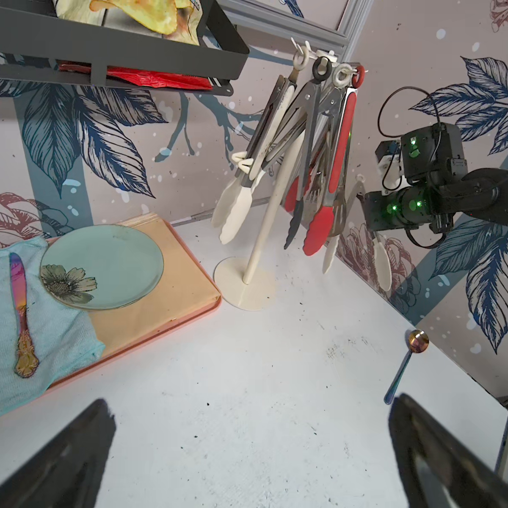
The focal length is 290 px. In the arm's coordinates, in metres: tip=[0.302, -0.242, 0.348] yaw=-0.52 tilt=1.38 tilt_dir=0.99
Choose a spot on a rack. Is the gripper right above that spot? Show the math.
Rack: pixel (4, 39)
Where the gripper would land: below the image
Error right in the image ≈ -0.213 m
Error up in the image ≈ 0.242 m
Image right, in the arm's axes = (cos(yaw), sin(yaw)) = (cos(-0.52), sin(-0.52)) = (0.868, -0.497)
Image up, in the arm's axes = (-sin(yaw), cos(yaw)) = (0.497, 0.868)
Move = error right * image right + error up * image up = -0.213 * (0.868, -0.497) + 0.242 * (0.497, 0.868) = (-0.065, 0.316) m
New position = tip + move = (0.302, -0.242) + (-0.065, 0.316) = (0.237, 0.074) m
Length of the move = sqrt((-0.065)^2 + 0.316^2) = 0.323 m
Lined up (within 0.02 m)? 0.323 >= 0.02, so no
